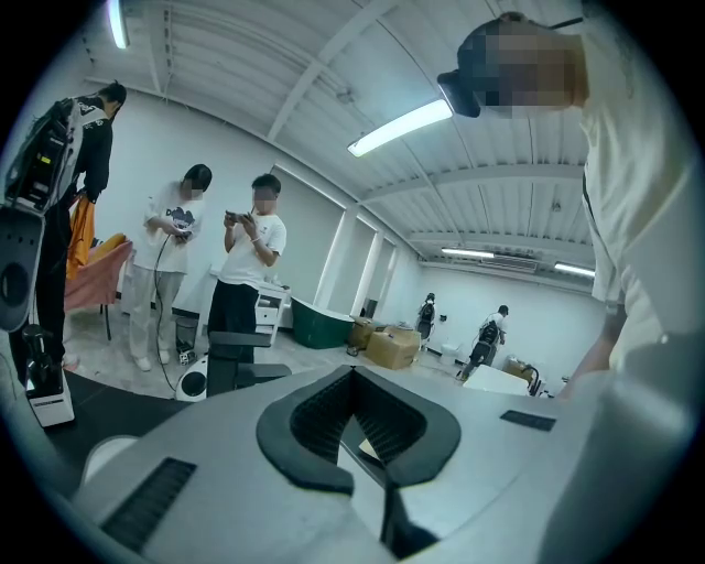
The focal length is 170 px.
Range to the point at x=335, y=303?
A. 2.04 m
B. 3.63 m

B

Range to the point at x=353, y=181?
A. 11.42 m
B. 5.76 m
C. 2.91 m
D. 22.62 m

C

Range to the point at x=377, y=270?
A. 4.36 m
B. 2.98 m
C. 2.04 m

A

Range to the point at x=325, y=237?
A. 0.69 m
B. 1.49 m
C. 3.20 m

C

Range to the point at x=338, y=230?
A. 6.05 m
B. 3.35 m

B

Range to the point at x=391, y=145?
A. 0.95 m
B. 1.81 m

B

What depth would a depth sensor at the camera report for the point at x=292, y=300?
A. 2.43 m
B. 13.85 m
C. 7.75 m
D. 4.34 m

A

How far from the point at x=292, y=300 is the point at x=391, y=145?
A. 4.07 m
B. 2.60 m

B

